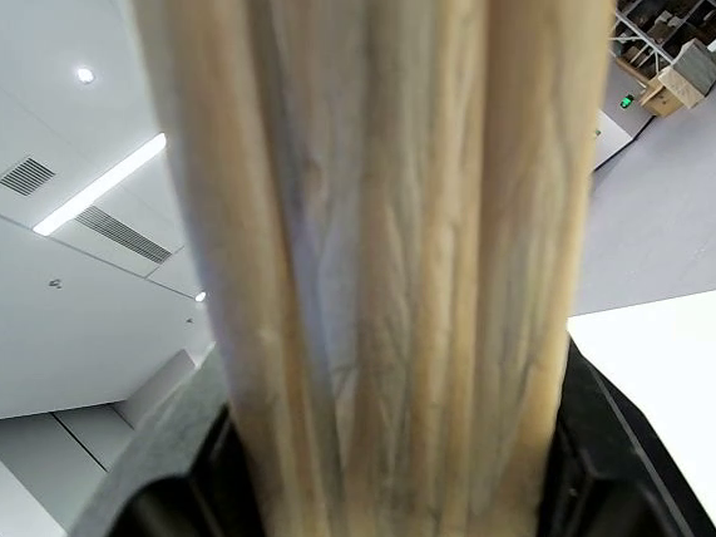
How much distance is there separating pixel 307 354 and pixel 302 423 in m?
0.01

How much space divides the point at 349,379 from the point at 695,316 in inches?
20.75

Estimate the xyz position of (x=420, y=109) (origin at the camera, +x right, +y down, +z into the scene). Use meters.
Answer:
(0.008, -0.020, 0.048)

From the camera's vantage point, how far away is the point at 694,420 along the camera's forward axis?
31.1 cm

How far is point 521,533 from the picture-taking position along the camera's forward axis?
0.06 m

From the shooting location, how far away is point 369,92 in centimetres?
4.8

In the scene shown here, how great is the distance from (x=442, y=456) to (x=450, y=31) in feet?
0.20

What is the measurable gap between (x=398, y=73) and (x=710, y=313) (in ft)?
1.72

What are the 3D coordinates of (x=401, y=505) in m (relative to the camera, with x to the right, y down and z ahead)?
(0.007, 0.040, 0.062)

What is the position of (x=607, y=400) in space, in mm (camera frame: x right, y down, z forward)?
(40, 21, 58)

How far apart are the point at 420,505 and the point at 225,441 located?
33mm

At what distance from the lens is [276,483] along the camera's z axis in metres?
0.06

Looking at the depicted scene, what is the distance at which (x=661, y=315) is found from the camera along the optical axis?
46.7 centimetres

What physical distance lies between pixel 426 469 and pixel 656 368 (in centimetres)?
47.8

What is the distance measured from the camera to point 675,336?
414mm

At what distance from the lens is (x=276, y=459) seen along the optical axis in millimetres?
62

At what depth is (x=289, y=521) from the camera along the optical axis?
65 mm

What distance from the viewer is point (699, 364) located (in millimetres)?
354
